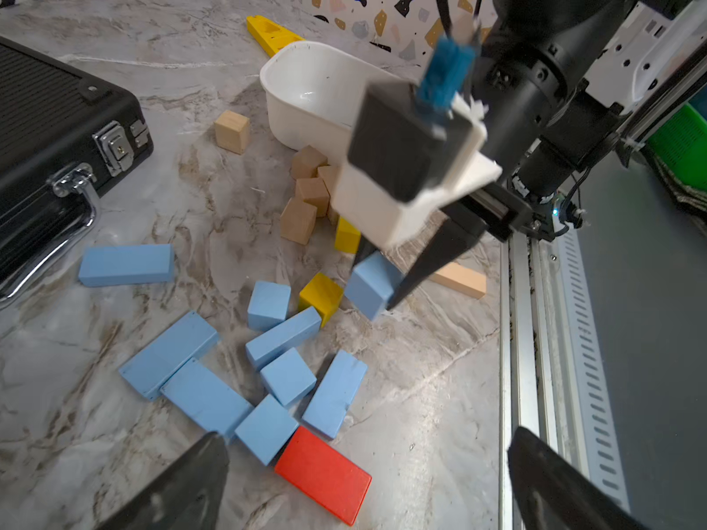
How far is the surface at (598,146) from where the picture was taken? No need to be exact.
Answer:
~38 cm
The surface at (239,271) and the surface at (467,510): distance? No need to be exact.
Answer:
~27 cm
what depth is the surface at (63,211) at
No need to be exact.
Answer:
~26 cm
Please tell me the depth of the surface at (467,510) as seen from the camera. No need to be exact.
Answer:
~22 cm
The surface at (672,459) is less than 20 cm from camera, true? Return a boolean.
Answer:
false
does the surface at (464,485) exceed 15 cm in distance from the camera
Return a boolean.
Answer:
true
